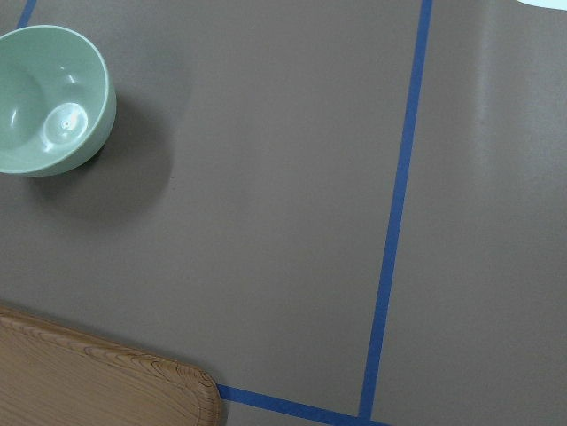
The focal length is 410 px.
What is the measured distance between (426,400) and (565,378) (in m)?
0.109

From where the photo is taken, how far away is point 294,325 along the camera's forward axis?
1.109 feet

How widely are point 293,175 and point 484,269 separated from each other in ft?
0.583

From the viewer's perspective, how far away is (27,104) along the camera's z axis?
38.4 centimetres

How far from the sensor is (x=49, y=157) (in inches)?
14.78

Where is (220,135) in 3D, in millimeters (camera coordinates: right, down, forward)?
(-59, -74, 381)

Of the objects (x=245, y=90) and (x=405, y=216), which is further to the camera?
(x=245, y=90)

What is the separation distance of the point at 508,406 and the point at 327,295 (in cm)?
16.1

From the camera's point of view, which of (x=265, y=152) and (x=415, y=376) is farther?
(x=265, y=152)

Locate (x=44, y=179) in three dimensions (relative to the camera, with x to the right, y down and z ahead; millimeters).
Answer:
(-222, -33, 381)

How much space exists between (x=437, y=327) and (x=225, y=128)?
0.251m

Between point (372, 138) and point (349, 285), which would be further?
point (372, 138)

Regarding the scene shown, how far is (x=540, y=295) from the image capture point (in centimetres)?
33.1

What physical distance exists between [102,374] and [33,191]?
0.180 m

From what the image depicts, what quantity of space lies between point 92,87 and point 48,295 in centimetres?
18.9

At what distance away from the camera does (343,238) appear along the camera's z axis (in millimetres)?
352

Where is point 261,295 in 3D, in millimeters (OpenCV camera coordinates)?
(-19, 67, 345)

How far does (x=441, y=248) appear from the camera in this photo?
13.58 inches

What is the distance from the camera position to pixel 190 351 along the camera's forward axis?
0.338 meters

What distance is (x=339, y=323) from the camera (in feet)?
1.103

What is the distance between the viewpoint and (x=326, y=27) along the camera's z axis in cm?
40.0
